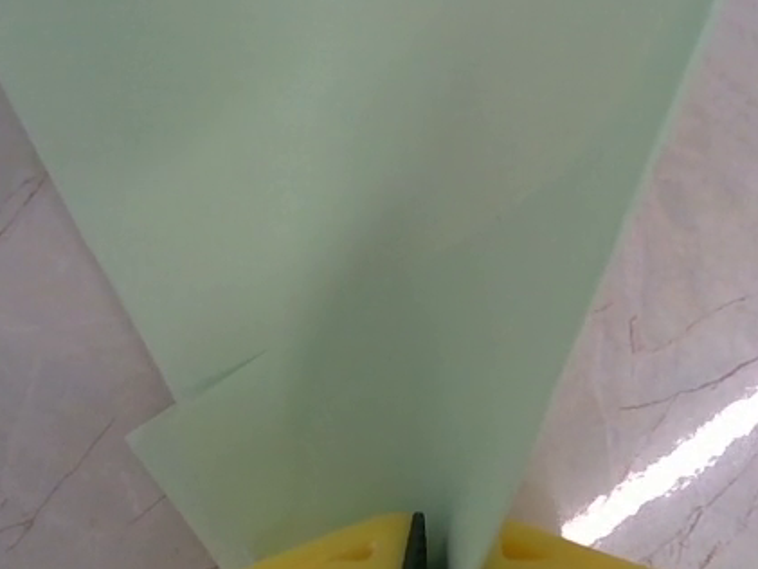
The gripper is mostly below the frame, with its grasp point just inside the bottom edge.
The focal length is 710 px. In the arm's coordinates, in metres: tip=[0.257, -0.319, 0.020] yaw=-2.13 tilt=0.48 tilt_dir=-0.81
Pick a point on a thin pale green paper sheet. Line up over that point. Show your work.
Thin pale green paper sheet: pixel (342, 99)
Going straight down, the gripper lands at: (436, 550)
Offset right in the image ≈ -0.012 m
Offset up in the image ≈ 0.059 m
Image right, in the arm's axes = (cos(yaw), sin(yaw)) = (cos(-2.13), sin(-2.13)) = (-0.531, -0.848)
Image up, in the arm's axes = (-sin(yaw), cos(yaw)) = (0.848, -0.531)
Move = offset right · image right + offset up · image up = -0.012 · (-0.531, -0.848) + 0.059 · (0.848, -0.531) = (0.056, -0.021) m
Target = tip + move = (0.257, -0.319) + (0.056, -0.021) = (0.313, -0.340) m
Distance to move = √(0.056² + (-0.021)²) = 0.060 m
Lined up already (within 0.02 m)? 0.060 ≥ 0.02, so no
